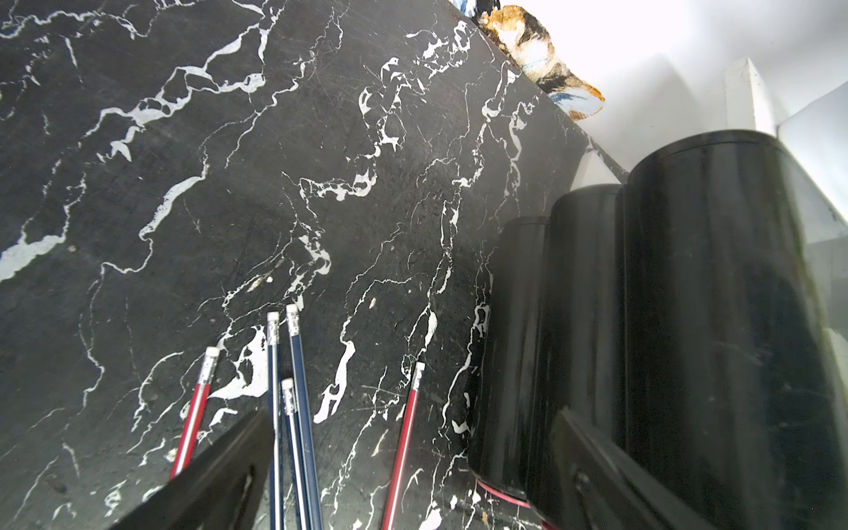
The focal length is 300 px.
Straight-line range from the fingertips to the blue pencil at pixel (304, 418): 123mm.
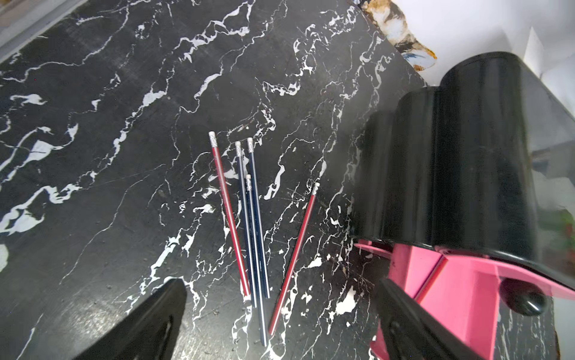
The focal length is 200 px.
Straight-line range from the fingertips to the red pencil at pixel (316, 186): 207mm.
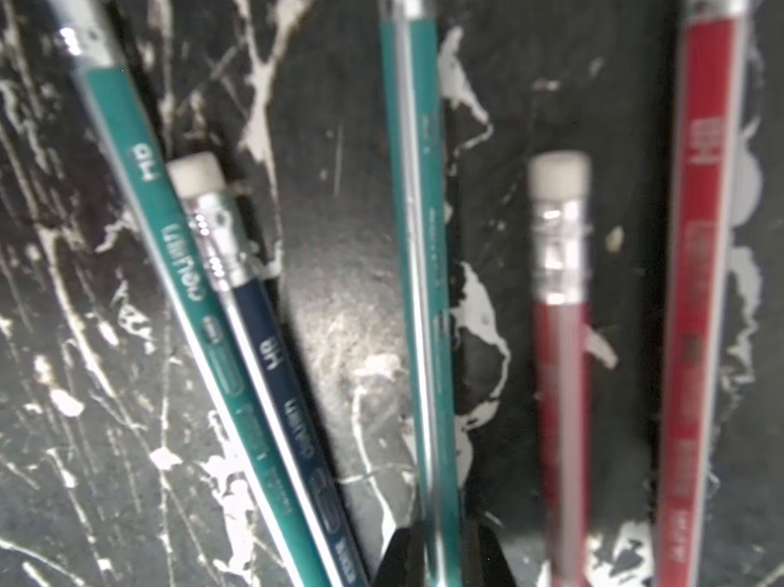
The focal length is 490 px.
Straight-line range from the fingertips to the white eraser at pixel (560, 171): 72mm.
